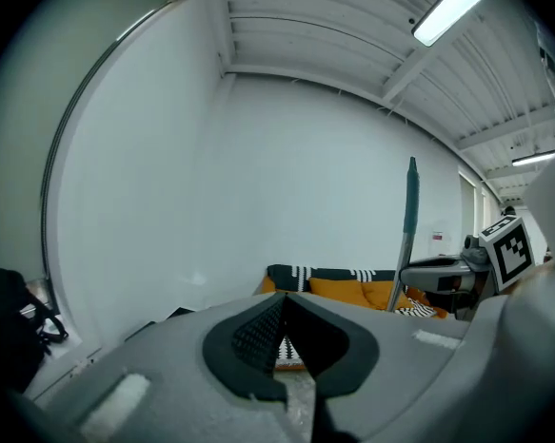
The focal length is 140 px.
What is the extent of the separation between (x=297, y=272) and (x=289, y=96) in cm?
184.5

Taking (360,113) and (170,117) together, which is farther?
(360,113)

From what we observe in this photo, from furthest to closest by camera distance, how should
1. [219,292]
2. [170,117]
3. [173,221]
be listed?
[219,292] → [173,221] → [170,117]

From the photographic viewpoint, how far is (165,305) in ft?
2.957

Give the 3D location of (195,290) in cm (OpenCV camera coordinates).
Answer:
(-78.3, 65.4, 119.6)

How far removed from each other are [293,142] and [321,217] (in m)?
0.781

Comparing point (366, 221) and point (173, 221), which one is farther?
point (366, 221)

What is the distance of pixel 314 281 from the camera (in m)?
1.144

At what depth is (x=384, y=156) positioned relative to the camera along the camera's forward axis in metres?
1.359

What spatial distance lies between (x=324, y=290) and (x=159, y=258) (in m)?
1.280

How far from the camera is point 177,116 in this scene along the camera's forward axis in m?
0.802

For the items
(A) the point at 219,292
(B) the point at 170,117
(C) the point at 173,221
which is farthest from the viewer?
(A) the point at 219,292

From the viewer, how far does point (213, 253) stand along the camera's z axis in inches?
49.52

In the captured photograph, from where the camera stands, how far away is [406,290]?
1.180 meters

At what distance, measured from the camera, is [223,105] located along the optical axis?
1242 millimetres

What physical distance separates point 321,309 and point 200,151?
1.560 meters

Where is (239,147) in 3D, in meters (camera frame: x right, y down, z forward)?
(-0.365, -0.704, 1.272)

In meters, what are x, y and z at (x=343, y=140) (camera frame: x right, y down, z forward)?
(0.691, -0.870, 1.333)

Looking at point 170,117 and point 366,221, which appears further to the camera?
point 366,221

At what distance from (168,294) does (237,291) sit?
60.9 centimetres

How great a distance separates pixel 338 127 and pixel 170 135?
1.557 meters

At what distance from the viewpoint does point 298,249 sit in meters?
1.300

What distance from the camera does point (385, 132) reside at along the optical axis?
1364mm
